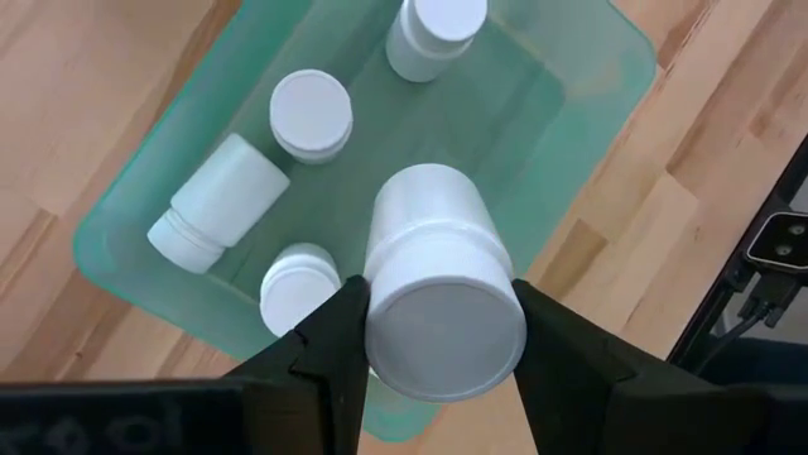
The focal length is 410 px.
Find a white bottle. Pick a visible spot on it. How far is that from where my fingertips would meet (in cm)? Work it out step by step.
Where the fingertips would meet: at (444, 302), depth ≈ 11.0 cm
White bottle: at (236, 183), depth ≈ 20.4 cm
Ahead = object depth − fingertip depth = 20.4 − 11.0 = 9.4 cm
Right of the fingertips ≈ -9.5 cm
Down from the fingertips ≈ -4.3 cm
Distance = √(ahead² + right² + down²) = √(9.4² + (-9.5)² + (-4.3)²) = 14.0 cm
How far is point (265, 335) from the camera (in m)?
0.246
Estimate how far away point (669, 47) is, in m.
0.301
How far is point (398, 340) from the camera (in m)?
0.086
